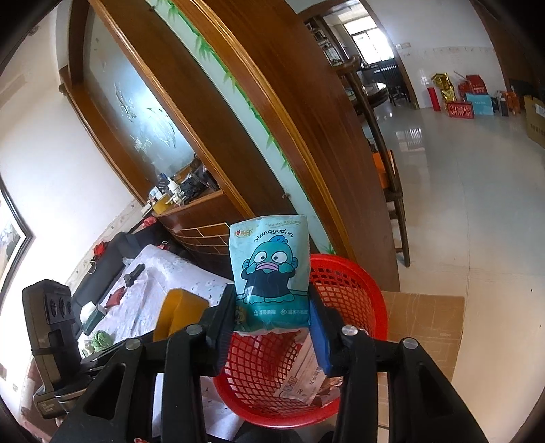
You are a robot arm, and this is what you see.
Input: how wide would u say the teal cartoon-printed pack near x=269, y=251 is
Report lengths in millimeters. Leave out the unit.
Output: 40
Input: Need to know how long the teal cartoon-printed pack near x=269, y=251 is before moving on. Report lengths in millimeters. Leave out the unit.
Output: 62
